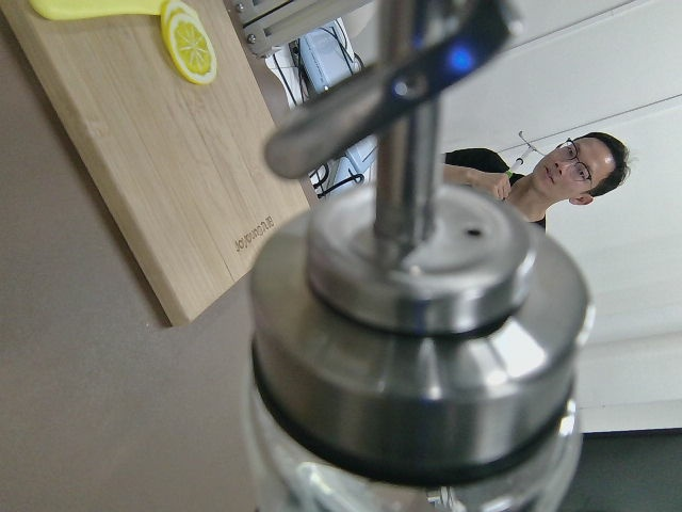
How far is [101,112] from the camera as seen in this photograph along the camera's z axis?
324mm

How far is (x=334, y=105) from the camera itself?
0.110 metres

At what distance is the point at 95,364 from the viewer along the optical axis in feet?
0.970

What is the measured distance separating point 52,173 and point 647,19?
2.279 meters

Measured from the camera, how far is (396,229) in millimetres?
134

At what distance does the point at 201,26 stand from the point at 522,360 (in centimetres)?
42.2

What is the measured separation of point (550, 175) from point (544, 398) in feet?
5.010

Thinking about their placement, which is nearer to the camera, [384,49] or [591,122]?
[384,49]

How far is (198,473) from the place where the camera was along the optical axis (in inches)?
13.59

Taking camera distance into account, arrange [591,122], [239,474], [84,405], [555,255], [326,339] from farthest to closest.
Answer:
1. [591,122]
2. [239,474]
3. [84,405]
4. [555,255]
5. [326,339]

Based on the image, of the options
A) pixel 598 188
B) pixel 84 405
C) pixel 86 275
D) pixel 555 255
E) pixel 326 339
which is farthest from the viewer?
pixel 598 188

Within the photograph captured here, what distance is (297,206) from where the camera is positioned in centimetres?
52.6

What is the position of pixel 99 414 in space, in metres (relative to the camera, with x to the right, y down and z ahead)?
(-0.143, 0.094, 0.290)

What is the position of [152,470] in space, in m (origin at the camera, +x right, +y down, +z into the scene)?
(-0.121, 0.138, 0.313)

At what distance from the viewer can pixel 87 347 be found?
0.294 m

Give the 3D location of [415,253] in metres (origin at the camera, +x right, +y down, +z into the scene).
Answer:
(0.020, 0.000, 0.134)

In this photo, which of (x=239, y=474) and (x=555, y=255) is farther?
(x=239, y=474)

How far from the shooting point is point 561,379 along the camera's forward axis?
0.448ft

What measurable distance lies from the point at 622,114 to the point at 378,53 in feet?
7.656

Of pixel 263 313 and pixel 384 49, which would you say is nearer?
pixel 384 49

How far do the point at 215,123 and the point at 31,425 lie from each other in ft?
0.898

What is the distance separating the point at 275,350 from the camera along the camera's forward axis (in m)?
0.133

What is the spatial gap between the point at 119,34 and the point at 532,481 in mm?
376
